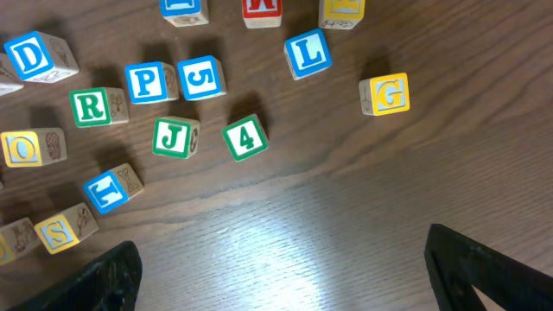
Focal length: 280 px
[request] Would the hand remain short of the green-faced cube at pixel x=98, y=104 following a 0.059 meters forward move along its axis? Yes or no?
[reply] Yes.
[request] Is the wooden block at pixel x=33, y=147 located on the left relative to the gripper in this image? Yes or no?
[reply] Yes.
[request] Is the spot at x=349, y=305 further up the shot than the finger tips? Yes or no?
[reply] No.
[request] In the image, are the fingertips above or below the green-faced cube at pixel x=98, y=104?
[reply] Below.
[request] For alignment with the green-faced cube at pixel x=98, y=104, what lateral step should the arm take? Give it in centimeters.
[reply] Left: 14.2 centimeters.
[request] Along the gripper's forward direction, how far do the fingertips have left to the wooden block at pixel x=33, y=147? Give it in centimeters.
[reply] 13.9 centimeters.
